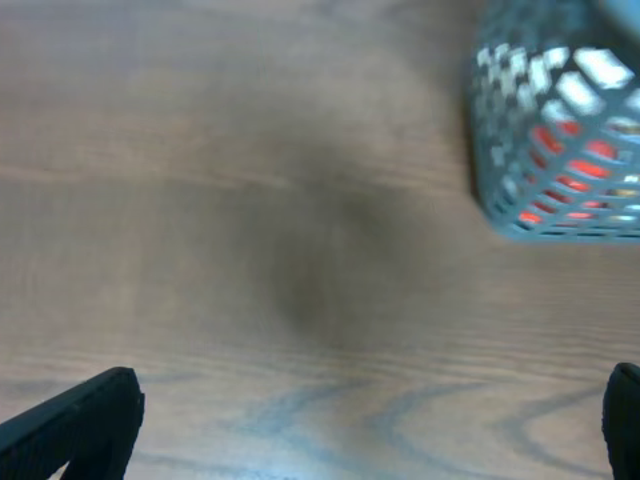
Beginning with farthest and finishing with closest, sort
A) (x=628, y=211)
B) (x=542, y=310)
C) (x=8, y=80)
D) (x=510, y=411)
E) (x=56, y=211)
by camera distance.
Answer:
(x=8, y=80) > (x=56, y=211) > (x=542, y=310) > (x=510, y=411) > (x=628, y=211)

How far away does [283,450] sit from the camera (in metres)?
0.354

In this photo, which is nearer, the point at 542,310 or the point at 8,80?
the point at 542,310

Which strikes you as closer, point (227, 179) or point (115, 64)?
point (227, 179)

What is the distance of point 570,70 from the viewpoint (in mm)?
222

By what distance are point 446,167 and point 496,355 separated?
0.644ft

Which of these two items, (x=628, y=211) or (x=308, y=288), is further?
(x=308, y=288)

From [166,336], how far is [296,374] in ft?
0.393

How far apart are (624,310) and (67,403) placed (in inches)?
18.22

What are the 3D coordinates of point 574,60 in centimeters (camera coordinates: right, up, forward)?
(13.2, 9.3, 21.6)

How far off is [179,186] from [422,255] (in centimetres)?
25.1

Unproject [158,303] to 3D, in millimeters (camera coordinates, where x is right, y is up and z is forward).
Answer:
(-146, -57, 399)

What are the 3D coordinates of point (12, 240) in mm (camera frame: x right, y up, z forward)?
(-289, -1, 421)

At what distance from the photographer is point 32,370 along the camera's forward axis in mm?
378

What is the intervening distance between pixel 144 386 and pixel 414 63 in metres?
0.442

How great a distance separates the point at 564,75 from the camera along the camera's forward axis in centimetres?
22.7

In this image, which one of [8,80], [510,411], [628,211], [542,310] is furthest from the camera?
[8,80]

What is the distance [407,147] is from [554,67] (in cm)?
22.8

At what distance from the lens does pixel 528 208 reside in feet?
1.104

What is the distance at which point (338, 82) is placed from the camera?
493mm

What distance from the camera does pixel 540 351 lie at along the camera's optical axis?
1.250 ft

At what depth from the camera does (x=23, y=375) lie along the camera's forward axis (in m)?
0.376

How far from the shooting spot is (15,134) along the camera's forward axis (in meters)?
0.465
